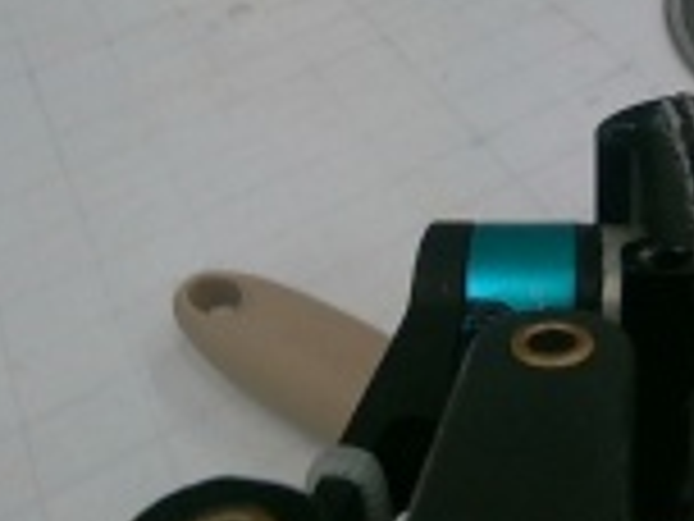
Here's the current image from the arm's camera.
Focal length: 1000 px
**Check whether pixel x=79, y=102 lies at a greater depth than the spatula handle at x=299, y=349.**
yep

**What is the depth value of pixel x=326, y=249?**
about 24.2 centimeters

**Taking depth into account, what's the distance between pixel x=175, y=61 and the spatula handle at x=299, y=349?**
about 14.2 centimeters

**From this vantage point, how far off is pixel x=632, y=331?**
about 7.4 centimeters

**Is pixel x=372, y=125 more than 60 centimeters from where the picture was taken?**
nope

